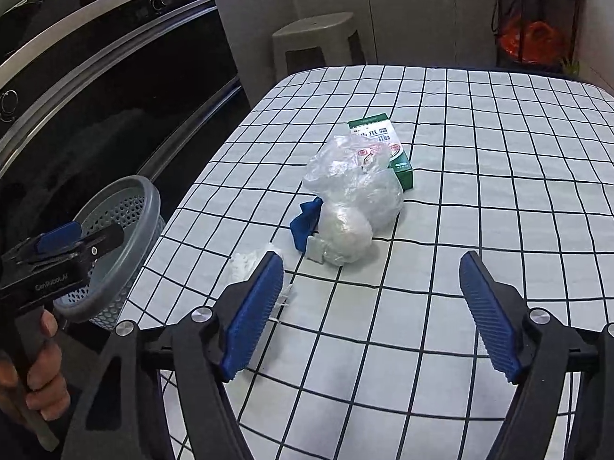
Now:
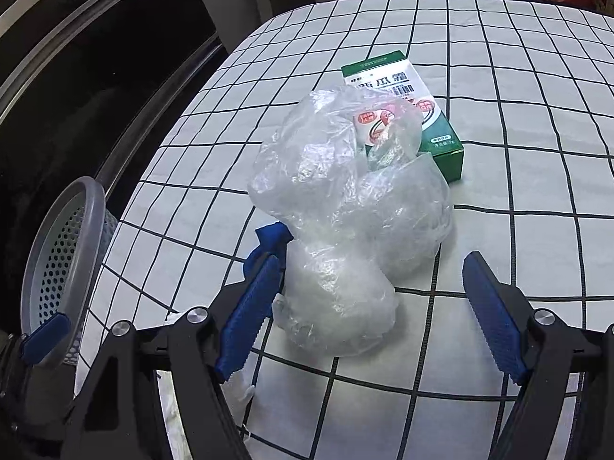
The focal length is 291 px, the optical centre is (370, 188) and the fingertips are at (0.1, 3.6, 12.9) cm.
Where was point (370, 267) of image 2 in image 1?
[361, 214]
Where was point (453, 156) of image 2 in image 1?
[406, 173]
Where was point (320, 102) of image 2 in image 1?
[339, 142]
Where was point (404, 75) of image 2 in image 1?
[386, 129]
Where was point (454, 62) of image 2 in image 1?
[420, 121]
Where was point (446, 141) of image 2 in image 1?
[403, 165]
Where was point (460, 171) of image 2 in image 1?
[411, 183]
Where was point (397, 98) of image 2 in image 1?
[380, 142]
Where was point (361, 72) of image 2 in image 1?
[360, 126]
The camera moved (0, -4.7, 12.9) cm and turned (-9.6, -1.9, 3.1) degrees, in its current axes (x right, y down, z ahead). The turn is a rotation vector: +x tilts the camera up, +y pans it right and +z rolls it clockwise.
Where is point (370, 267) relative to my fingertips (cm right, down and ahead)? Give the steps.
In image 1: (361, 214)
Lens distortion: small
Corrected for the turn = (361, 214) rotated by (9.6, 1.9, -3.1) degrees = (371, 165)
Shift in y = 165 - 267 = -102 px
Pixels from centre = 165 - 188 = -23 px
Depth = (focal length · move down - pixels from centre · move ahead) / shift = (291 · (-4.7) - (-23) · 12.9) / (-102) = (-1367.7 - (-296.7)) / (-102) = -1071 / (-102) = 10.5 cm
Right of the camera = (x - centre x) · depth / focal length = (370 - 370) · 10.5 / 291 = 0.0 cm
Down from the camera = (y - centre y) · depth / focal length = (267 - 188) · 10.5 / 291 = 2.9 cm
From the fingertips = (right, down, depth) - fingertips = (0.0, 2.9, 10.5) - (0.1, 3.6, 12.9) = (-0.1, -0.7, -2.4) cm
Would the fingertips close on that exact spot? maybe
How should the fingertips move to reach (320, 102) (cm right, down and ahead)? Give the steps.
In image 1: (339, 142)
Lens distortion: small
Corrected for the turn = (339, 142) rotated by (9.6, 1.9, -3.1) degrees = (344, 92)
Shift in x = 344 - 320 = 24 px
Pixels from centre = 344 - 370 = -26 px
Depth = (focal length · move right - pixels from centre · move ahead) / shift = (291 · 0 - (-26) · 12.9) / 24 = (0 - (-335.4)) / 24 = 335.4 / 24 = 14.0 cm
Right of the camera ≈ -2.5 cm
Down from the camera ≈ -4.3 cm
From the fingertips = (right, down, depth) - fingertips = (-2.5, -4.3, 14.0) - (0.1, 3.6, 12.9) = (-2.6, -7.9, 1.1) cm
Would the fingertips close on that exact spot? no
